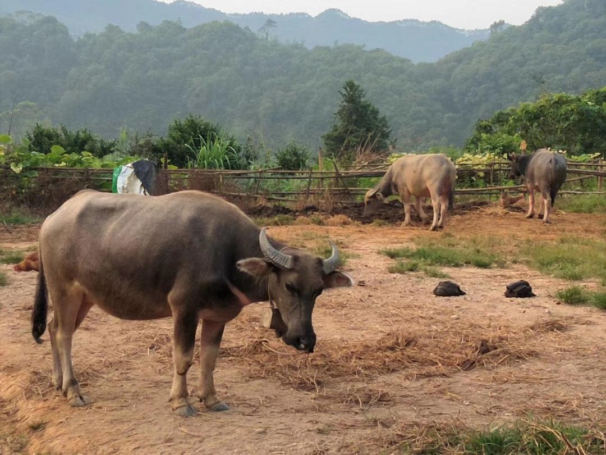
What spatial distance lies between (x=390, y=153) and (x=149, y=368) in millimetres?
19833

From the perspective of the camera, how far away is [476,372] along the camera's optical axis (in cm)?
527

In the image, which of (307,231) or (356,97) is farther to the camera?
(356,97)

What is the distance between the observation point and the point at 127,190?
13281 mm

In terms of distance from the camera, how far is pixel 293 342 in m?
4.18

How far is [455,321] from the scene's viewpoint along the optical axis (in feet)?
21.9

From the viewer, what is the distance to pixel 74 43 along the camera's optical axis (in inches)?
2608

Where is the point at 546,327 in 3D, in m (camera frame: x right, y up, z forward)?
(2.31, -0.94, 6.28)

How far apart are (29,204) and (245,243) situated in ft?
41.6

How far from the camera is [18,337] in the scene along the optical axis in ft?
20.3

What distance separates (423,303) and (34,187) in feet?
37.3

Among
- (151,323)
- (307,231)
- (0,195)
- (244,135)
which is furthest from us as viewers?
(244,135)

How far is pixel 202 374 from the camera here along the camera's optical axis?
4.61 m

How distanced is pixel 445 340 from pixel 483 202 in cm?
1205

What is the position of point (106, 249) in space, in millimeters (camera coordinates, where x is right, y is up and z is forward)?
(-1345, -148, 4543)

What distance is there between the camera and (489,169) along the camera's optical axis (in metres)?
18.8

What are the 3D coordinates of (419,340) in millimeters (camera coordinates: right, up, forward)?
(1058, -1023, 5992)

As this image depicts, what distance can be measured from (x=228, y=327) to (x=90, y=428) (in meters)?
2.36

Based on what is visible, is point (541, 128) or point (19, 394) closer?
point (19, 394)

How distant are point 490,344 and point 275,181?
42.0 ft

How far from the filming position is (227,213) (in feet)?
15.0

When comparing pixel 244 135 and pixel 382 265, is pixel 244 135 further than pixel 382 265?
Yes

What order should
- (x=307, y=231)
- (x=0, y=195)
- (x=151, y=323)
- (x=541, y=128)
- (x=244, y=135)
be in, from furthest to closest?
(x=244, y=135)
(x=541, y=128)
(x=0, y=195)
(x=307, y=231)
(x=151, y=323)
